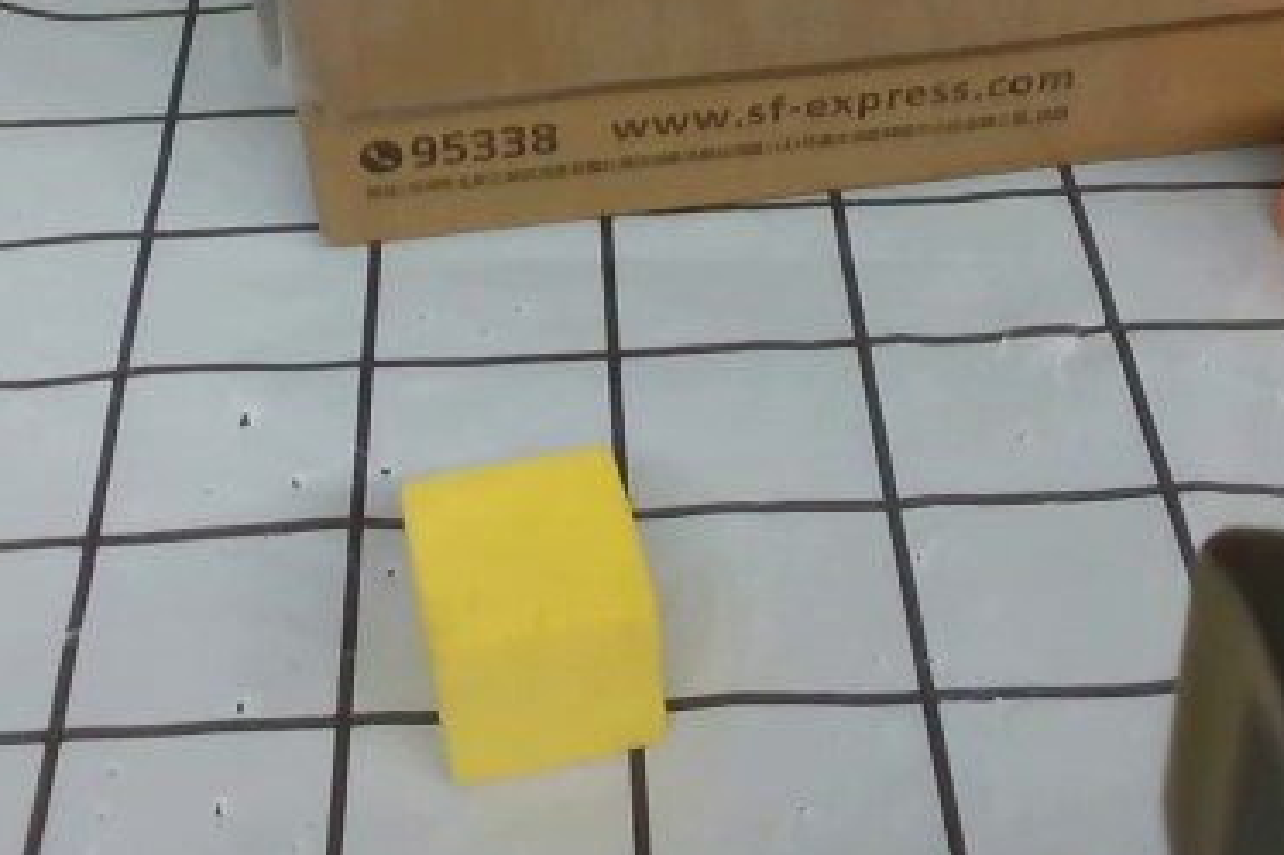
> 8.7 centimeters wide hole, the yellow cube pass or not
Yes
